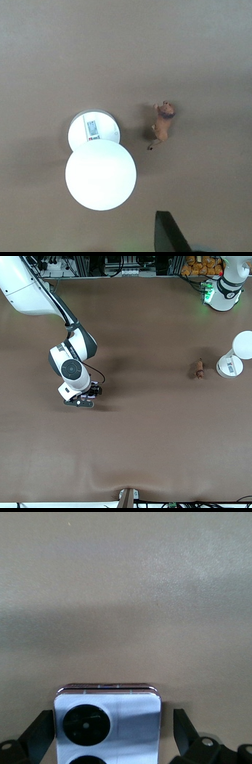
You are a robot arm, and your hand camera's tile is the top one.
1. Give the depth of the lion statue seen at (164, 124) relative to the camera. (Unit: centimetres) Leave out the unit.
62.8
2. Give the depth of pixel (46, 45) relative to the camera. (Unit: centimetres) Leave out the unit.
60.2
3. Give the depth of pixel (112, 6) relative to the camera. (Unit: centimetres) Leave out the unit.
60.3
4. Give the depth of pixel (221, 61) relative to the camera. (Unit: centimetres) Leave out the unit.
67.0
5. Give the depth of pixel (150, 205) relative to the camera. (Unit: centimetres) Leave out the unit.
73.7
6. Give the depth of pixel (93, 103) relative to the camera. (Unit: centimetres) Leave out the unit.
65.0
